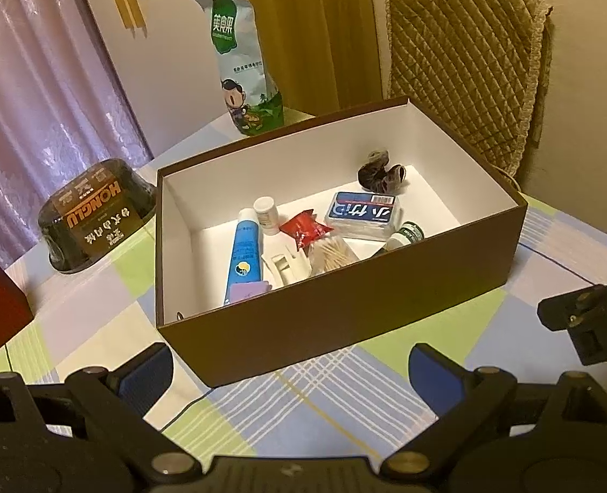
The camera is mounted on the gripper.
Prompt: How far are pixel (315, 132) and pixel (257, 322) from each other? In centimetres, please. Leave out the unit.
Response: 27.4

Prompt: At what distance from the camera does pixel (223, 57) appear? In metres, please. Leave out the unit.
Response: 0.607

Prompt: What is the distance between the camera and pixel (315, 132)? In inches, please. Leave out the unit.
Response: 19.5

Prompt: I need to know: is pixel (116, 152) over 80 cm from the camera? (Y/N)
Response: Y

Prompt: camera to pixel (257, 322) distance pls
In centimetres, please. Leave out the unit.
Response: 32.5

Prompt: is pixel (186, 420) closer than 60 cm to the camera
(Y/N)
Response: Y

